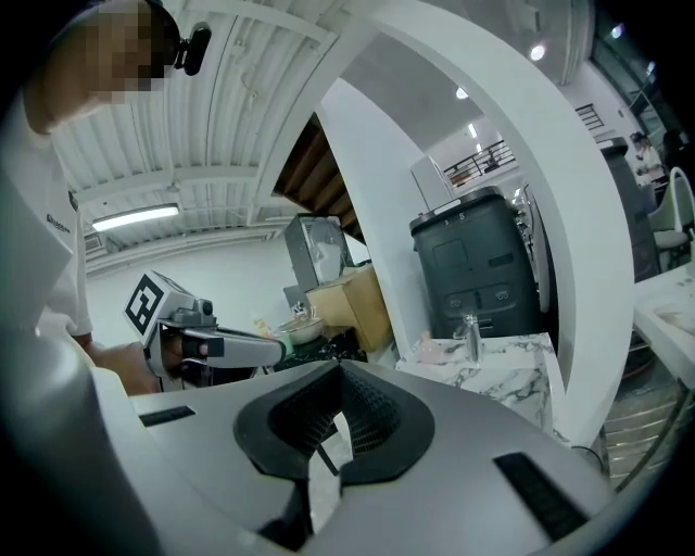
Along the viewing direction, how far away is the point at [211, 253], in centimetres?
Relative to the camera, the point at [211, 253] sits at a depth of 253.4 centimeters.

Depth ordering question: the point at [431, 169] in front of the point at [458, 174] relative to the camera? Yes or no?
yes

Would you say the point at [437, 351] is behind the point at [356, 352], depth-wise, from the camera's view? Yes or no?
no

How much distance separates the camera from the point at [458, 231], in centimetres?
The point at [458, 231] appears at a camera distance of 68.5 centimeters.

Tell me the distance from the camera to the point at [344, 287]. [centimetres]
The distance between the camera and the point at [344, 287] comes out to 90.7 centimeters.

